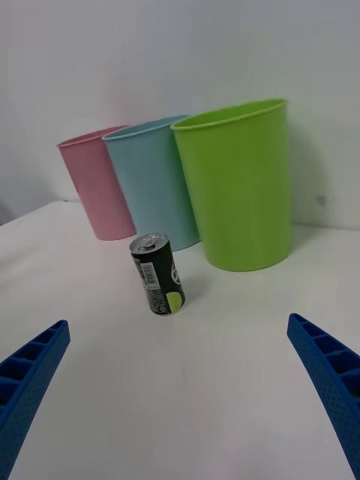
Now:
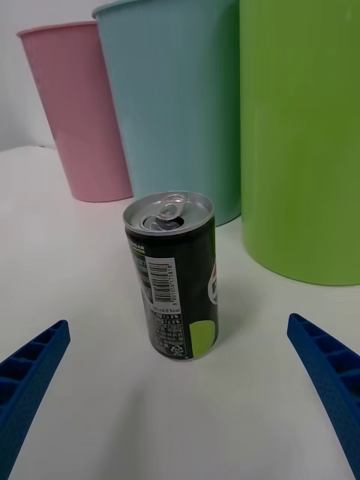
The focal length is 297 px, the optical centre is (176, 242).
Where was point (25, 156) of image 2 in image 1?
[55, 211]
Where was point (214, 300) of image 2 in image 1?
[177, 281]
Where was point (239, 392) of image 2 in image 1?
[192, 323]
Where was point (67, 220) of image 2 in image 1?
[96, 254]
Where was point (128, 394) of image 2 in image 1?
[141, 331]
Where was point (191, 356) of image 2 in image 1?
[170, 312]
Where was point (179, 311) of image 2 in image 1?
[159, 287]
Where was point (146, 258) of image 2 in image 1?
[140, 264]
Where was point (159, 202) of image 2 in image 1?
[144, 239]
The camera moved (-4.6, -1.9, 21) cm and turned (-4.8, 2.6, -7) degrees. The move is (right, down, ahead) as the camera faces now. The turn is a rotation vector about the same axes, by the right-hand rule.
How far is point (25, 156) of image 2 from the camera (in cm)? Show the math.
In image 1: (55, 211)
Lens distortion: small
Without the rotation = (55, 211) rotated by (4.8, -2.6, 7) degrees = (44, 169)
Parallax in x = 44 - 25 = 19 px
Pixels from centre = 44 - 176 = -132 px
Depth = (focal length · move right - pixels from centre · move ahead) / parallax = (297 · (-4.6) - (-132) · 21) / 19 = (-1366.2 - (-2772)) / 19 = 1405.8 / 19 = 74.0 cm
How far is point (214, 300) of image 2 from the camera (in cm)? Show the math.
In image 1: (177, 281)
Lens distortion: small
Without the rotation = (177, 281) rotated by (4.8, -2.6, 7) degrees = (160, 255)
Parallax in x = 160 - 214 = -54 px
Pixels from centre = 160 - 176 = -16 px
Depth = (focal length · move right - pixels from centre · move ahead) / parallax = (297 · (-4.6) - (-16) · 21) / (-54) = (-1366.2 - (-336)) / (-54) = -1030.2 / (-54) = 19.1 cm
